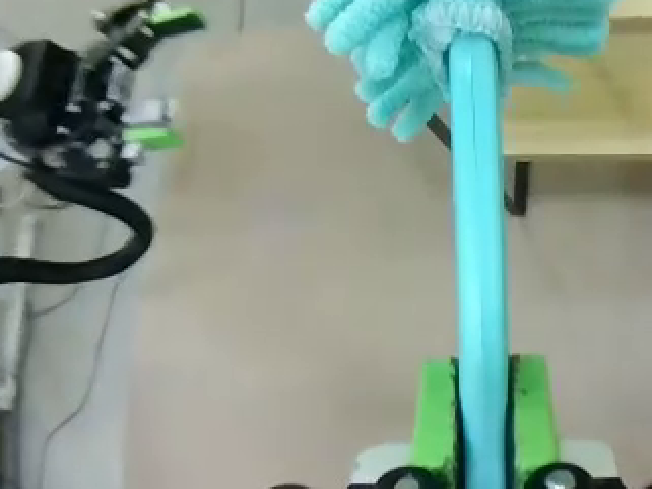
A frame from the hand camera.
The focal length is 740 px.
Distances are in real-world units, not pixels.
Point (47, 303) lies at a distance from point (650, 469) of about 1.869 metres.
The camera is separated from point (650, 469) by 0.528 metres.
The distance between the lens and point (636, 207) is 0.572 metres.
